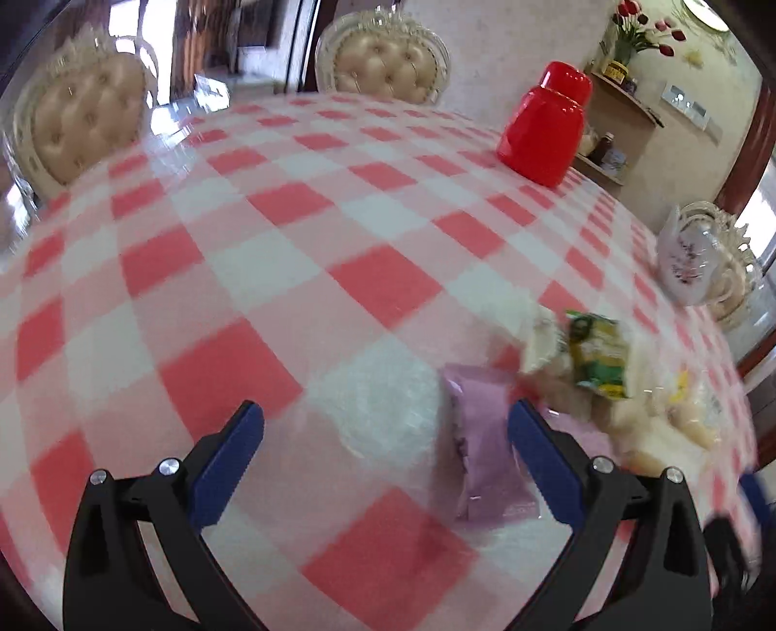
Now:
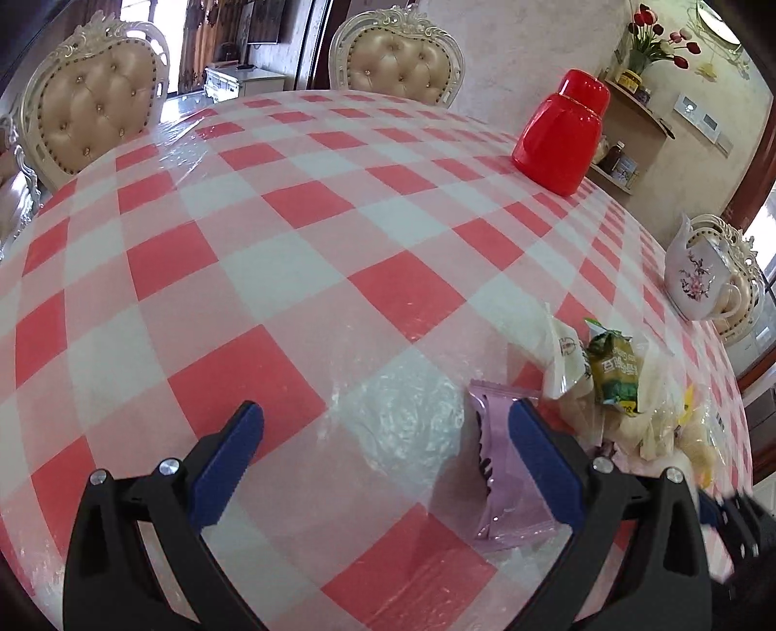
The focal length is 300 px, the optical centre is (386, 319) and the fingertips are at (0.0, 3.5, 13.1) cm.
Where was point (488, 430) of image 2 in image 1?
[464, 411]
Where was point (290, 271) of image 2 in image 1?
[272, 266]
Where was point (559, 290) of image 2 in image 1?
[543, 278]
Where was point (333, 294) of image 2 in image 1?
[313, 286]
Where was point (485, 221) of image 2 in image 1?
[466, 213]
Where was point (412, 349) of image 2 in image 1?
[389, 336]
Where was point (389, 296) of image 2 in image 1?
[367, 286]
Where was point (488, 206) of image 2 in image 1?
[470, 199]
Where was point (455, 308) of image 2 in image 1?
[433, 297]
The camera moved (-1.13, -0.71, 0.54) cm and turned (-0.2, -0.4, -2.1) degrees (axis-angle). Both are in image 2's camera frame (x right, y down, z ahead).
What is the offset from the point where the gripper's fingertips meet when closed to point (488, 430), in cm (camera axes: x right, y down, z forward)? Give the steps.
In image 1: (464, 411)
Lens distortion: too large to triangulate
Estimated depth ≈ 12.6 cm
Right of the camera ≈ 4.7 cm
Down from the camera ≈ 5.1 cm
From the fingertips = (right, down, depth) - fingertips = (4.7, 5.1, 12.6) - (0.0, 3.5, 13.1) = (4.7, 1.6, -0.5) cm
Is that point where the fingertips would close? maybe
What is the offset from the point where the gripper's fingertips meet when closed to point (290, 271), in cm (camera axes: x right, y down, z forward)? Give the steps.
In image 1: (272, 266)
Lens distortion: too large to triangulate
Estimated depth ≈ 16.7 cm
Right of the camera ≈ -5.6 cm
Down from the camera ≈ -2.8 cm
From the fingertips = (right, down, depth) - fingertips = (-5.6, -2.8, 16.7) - (0.0, 3.5, 13.1) = (-5.6, -6.3, 3.6) cm
Is that point where the fingertips would close? no
